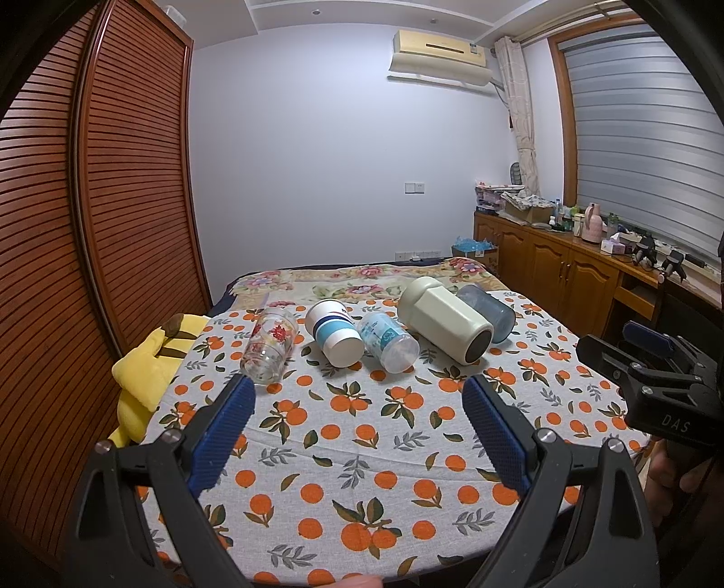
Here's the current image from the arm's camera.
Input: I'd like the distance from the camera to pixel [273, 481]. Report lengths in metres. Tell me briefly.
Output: The distance between the lens and pixel [273, 481] is 0.210 metres.
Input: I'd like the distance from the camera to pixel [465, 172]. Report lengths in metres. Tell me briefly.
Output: The distance between the lens and pixel [465, 172] is 2.178 metres.
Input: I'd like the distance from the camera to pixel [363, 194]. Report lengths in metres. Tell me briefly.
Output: The distance between the lens and pixel [363, 194] is 2.152 metres.
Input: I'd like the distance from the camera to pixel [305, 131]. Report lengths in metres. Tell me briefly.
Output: The distance between the lens and pixel [305, 131] is 1.863 metres.
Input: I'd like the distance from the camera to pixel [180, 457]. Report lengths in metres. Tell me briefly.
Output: The distance between the lens and pixel [180, 457] is 0.061 metres.
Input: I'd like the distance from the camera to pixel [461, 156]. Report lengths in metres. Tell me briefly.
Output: The distance between the lens and pixel [461, 156] is 2.113 metres.
